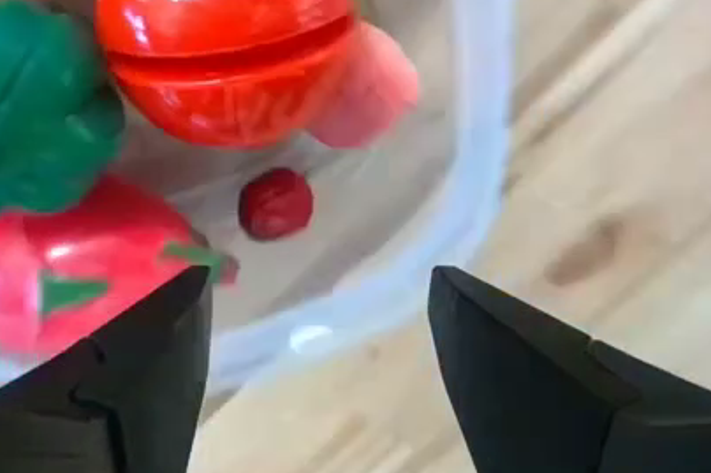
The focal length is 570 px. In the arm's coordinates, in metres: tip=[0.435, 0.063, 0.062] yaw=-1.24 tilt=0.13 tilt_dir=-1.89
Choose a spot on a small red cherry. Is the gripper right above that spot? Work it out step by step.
Small red cherry: pixel (278, 199)
Going straight down, the gripper lands at: (294, 176)
Error right in the image ~ -0.005 m
Error up in the image ~ -0.005 m
Image right, in the arm's axes = (cos(yaw), sin(yaw)) = (cos(-1.24), sin(-1.24)) = (0.325, -0.946)
Image up, in the arm's axes = (-sin(yaw), cos(yaw)) = (0.946, 0.325)
Move = error right * image right + error up * image up = -0.005 * (0.325, -0.946) + (-0.005) * (0.946, 0.325) = (-0.006, 0.003) m
Goal = tip + move = (0.435, 0.063) + (-0.006, 0.003) = (0.429, 0.066) m
Distance to move = sqrt((-0.006)**2 + 0.003**2) = 0.007 m
Lined up (within 0.02 m)? 0.007 < 0.02, so yes
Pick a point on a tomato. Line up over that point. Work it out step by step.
Tomato: pixel (224, 0)
Going straight down, the gripper lands at: (294, 176)
Error right in the image ~ -0.018 m
Error up in the image ~ 0.053 m
Image right, in the arm's axes = (cos(yaw), sin(yaw)) = (cos(-1.24), sin(-1.24)) = (0.325, -0.946)
Image up, in the arm's axes = (-sin(yaw), cos(yaw)) = (0.946, 0.325)
Move = error right * image right + error up * image up = -0.018 * (0.325, -0.946) + 0.053 * (0.946, 0.325) = (0.044, 0.034) m
Goal = tip + move = (0.435, 0.063) + (0.044, 0.034) = (0.479, 0.097) m
Distance to move = sqrt(0.044**2 + 0.034**2) = 0.056 m
Lined up to begin with (within 0.02 m)? 0.056 >= 0.02, so no
